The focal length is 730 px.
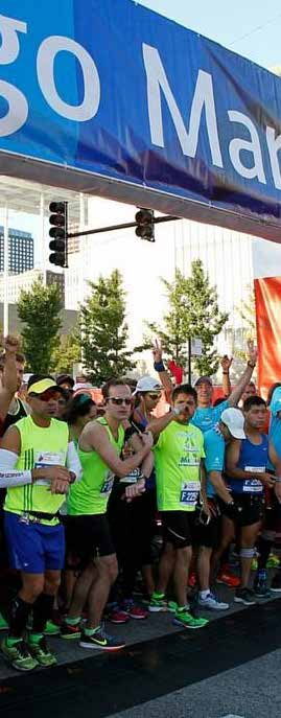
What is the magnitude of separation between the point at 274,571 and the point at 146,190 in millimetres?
3989

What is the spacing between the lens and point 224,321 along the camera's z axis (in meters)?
39.3

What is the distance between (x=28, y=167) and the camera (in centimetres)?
493

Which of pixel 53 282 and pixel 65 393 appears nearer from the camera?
pixel 65 393

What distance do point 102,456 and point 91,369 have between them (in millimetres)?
37379

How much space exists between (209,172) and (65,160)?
5.05 ft

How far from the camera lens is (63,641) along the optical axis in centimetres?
496

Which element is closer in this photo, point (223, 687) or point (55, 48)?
point (223, 687)

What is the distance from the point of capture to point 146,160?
554 centimetres

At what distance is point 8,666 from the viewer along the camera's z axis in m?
4.39

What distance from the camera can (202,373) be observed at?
131 feet

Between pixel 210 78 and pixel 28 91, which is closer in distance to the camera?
pixel 28 91

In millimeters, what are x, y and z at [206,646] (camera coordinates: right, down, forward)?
(441, 1925, 4875)

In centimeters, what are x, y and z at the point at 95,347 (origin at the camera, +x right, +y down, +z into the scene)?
(-257, -66, 4166)

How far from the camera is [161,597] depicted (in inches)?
228

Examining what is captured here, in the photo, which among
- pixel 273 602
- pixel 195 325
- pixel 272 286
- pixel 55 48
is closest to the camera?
pixel 55 48

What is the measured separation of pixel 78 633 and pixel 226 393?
158 inches

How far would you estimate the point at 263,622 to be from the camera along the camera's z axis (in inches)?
215

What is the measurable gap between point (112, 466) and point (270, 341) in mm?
4641

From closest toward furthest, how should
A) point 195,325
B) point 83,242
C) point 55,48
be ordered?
1. point 55,48
2. point 195,325
3. point 83,242

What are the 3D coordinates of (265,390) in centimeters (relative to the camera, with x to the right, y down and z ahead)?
(154, 39, 894)

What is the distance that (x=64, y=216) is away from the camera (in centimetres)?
1429

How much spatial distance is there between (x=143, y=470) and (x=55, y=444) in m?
0.95
